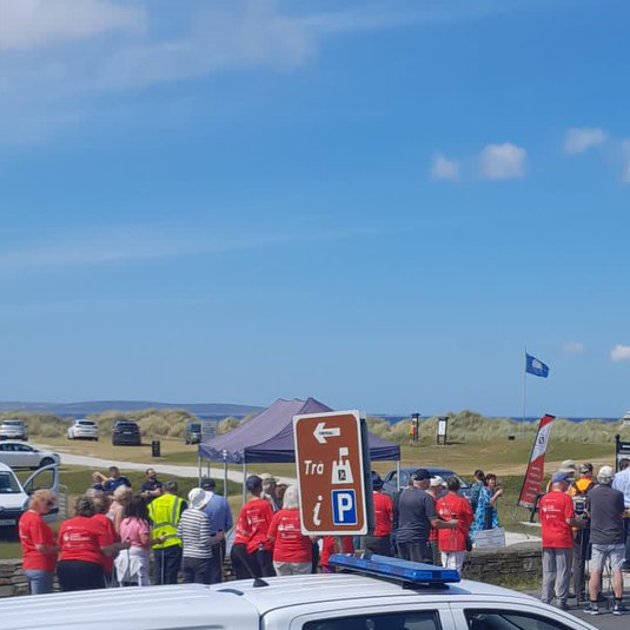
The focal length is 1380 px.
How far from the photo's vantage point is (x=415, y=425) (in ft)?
247

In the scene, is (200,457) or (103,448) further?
(103,448)

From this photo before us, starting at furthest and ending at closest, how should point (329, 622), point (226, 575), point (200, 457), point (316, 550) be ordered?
point (200, 457), point (226, 575), point (316, 550), point (329, 622)

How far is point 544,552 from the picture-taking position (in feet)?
54.9

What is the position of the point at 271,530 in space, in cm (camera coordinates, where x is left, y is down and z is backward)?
(49, 242, -1543)

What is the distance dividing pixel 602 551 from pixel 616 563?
24 cm

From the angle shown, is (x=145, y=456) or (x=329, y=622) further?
(x=145, y=456)

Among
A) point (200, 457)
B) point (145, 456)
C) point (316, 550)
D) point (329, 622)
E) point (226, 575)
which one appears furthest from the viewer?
point (145, 456)

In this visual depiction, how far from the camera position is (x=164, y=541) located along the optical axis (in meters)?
16.6

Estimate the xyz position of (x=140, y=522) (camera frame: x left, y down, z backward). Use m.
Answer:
(1.94, 2.32, -15.41)

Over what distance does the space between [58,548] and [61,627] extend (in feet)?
28.6

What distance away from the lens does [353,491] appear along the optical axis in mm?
10188

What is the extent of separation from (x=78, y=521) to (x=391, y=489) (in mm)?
10461

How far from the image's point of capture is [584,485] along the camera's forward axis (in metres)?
17.8

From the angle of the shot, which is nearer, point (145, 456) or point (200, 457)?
point (200, 457)

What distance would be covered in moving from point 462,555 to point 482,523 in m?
6.63

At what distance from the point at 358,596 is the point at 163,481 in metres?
41.1

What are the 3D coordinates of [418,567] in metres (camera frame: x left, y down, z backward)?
(-0.51, 1.24, -6.71)

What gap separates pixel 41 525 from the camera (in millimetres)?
14310

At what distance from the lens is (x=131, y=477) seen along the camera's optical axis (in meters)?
47.3

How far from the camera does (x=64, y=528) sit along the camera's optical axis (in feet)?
44.1

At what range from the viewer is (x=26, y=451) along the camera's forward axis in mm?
54601

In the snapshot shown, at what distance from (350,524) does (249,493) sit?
6.50 meters
